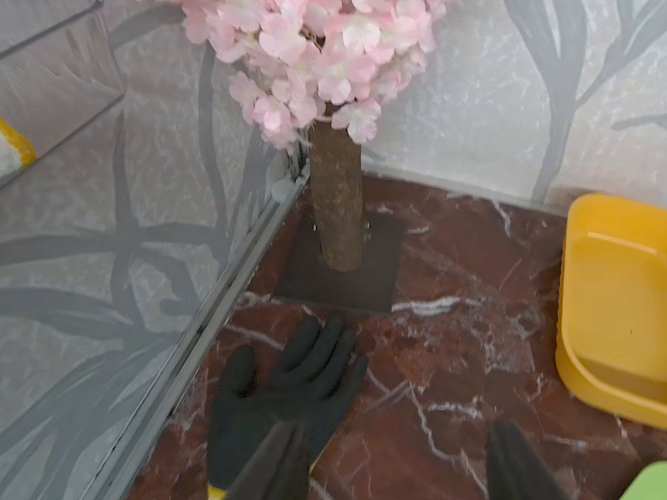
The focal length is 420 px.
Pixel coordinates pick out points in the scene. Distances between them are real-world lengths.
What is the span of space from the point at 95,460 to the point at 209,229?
252mm

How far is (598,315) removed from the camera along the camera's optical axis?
46.9cm

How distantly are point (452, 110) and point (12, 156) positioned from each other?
0.480m

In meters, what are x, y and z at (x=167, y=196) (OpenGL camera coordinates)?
(-0.176, 0.057, -0.490)

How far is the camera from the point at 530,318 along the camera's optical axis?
484mm

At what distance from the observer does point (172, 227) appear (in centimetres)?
51.1

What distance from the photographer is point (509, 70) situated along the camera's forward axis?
48.2cm

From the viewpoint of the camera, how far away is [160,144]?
462 millimetres

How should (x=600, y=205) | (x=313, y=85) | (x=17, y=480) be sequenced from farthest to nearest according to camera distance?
(x=600, y=205) → (x=17, y=480) → (x=313, y=85)

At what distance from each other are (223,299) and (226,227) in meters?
0.093

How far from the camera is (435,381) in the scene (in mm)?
458

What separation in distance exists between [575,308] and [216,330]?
0.419m

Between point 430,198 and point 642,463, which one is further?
point 430,198

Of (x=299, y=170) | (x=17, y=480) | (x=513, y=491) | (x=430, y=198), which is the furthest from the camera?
(x=299, y=170)

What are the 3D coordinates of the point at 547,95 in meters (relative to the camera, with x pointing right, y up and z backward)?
(0.268, 0.181, -0.485)

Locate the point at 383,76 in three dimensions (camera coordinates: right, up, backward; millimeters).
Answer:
(39, 125, -312)

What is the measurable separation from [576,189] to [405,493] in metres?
0.433

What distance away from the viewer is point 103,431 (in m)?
0.496

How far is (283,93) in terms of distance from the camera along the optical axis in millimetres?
323

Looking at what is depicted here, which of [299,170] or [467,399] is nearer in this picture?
[467,399]

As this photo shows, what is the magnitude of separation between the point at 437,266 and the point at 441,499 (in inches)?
9.40

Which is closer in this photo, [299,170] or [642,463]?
[642,463]

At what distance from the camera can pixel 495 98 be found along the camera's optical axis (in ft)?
1.697
